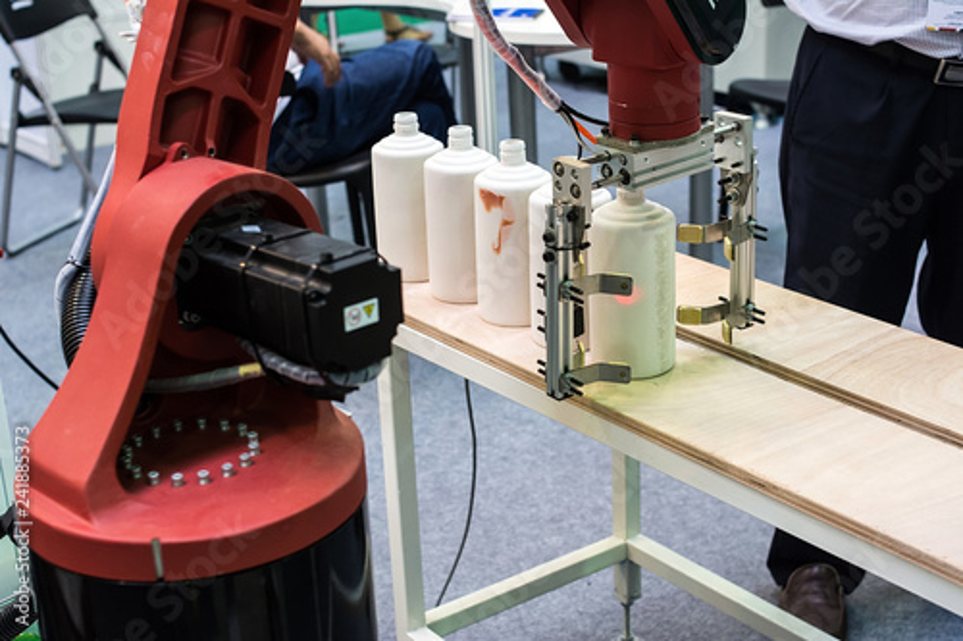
(1) ok so the coiled hose and the bottle with brown drip seen at <505, 235>, which one is further away from the camera in this shot
Solution: The bottle with brown drip.
(2) Going by depth from the camera, is the white ceramic bottle seen at <651, 291> the nearer one relative to the brown leather shoe? Write 1 for yes and 0 for no.
Solution: 1
(3) Depth of the metal clamp seen at <732, 228> from the viewer (m)? A rough figure will do.
Solution: Approximately 2.3 meters.
